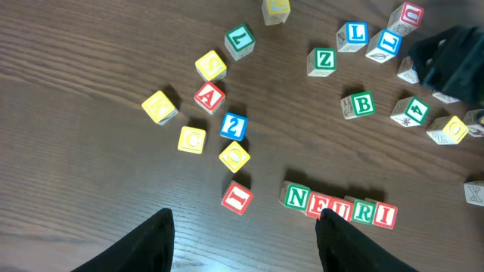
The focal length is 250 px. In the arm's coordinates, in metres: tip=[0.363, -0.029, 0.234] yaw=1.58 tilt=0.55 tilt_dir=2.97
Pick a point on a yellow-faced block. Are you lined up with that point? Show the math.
Yellow-faced block: pixel (234, 157)
Going straight down, the gripper lands at: (222, 176)
Offset right in the image: about 0.013 m
Offset up in the image: about 0.026 m
Image right, in the arm's axes = (cos(yaw), sin(yaw)) = (cos(1.58), sin(1.58)) = (-0.009, 1.000)
Image up, in the arm's axes = (-sin(yaw), cos(yaw)) = (-1.000, -0.009)
Move = offset right * image right + offset up * image up = 0.013 * (-0.009, 1.000) + 0.026 * (-1.000, -0.009) = (-0.026, 0.013) m
Target = tip + move = (0.363, -0.029) + (-0.026, 0.013) = (0.337, -0.016) m
Length of the move = sqrt((-0.026)^2 + 0.013^2) = 0.029 m
Lined up (within 0.02 m)? 0.029 >= 0.02, so no
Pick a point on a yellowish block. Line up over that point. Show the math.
Yellowish block: pixel (210, 65)
Going straight down, the gripper lands at: (222, 176)
Offset right in the image: about -0.019 m
Offset up in the image: about 0.142 m
Image right, in the arm's axes = (cos(yaw), sin(yaw)) = (cos(1.58), sin(1.58)) = (-0.009, 1.000)
Image up, in the arm's axes = (-sin(yaw), cos(yaw)) = (-1.000, -0.009)
Move = offset right * image right + offset up * image up = -0.019 * (-0.009, 1.000) + 0.142 * (-1.000, -0.009) = (-0.142, -0.020) m
Target = tip + move = (0.363, -0.029) + (-0.142, -0.020) = (0.221, -0.049) m
Length of the move = sqrt((-0.142)^2 + (-0.020)^2) = 0.143 m
Lined up to begin with (within 0.02 m)? 0.143 >= 0.02, so no
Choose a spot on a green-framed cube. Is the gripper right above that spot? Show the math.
Green-framed cube: pixel (239, 38)
Going straight down, the gripper lands at: (222, 176)
Offset right in the image: about 0.017 m
Offset up in the image: about 0.180 m
Image right, in the arm's axes = (cos(yaw), sin(yaw)) = (cos(1.58), sin(1.58)) = (-0.009, 1.000)
Image up, in the arm's axes = (-sin(yaw), cos(yaw)) = (-1.000, -0.009)
Move = offset right * image right + offset up * image up = 0.017 * (-0.009, 1.000) + 0.180 * (-1.000, -0.009) = (-0.180, 0.015) m
Target = tip + move = (0.363, -0.029) + (-0.180, 0.015) = (0.183, -0.014) m
Length of the move = sqrt((-0.180)^2 + 0.015^2) = 0.181 m
Lined up (within 0.02 m)? 0.181 >= 0.02, so no
